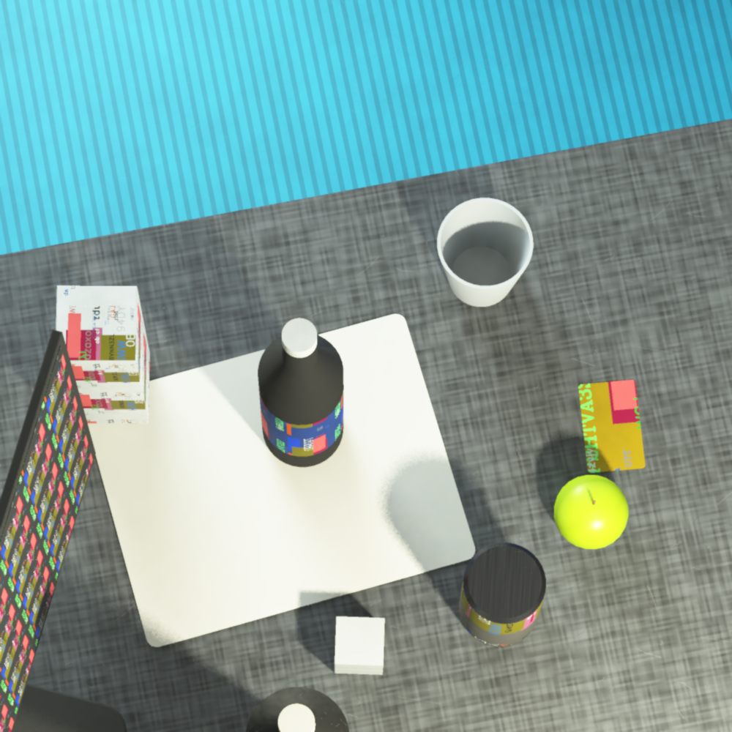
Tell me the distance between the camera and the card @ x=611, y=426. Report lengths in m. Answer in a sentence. I'd estimate 3.09m.
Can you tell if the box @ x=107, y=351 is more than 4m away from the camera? No.
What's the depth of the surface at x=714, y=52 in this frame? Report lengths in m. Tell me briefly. Maybe 3.86m.
